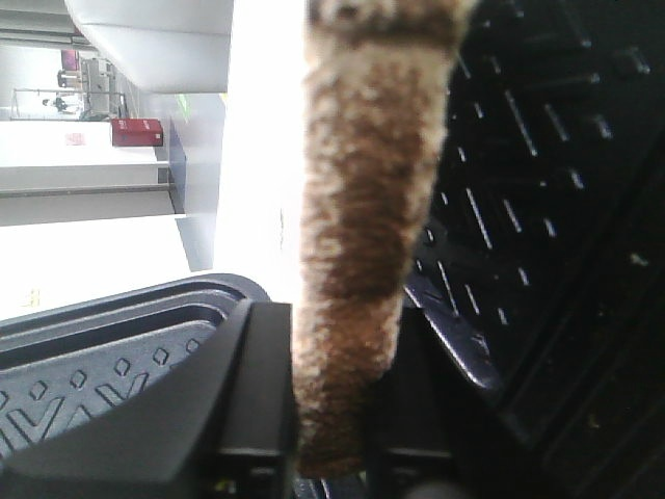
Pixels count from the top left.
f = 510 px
**Tell me the distance from the viewpoint to the point at x=584, y=142. A rough figure will do.**
about 101 millimeters

**From where this photo was taken, how far away is the point at x=506, y=327? A rough figure will do.**
about 124 millimeters

**Please compute the straight-line distance between the point at x=506, y=327 and the point at x=177, y=390. A rough figure will do.**
about 80 millimeters

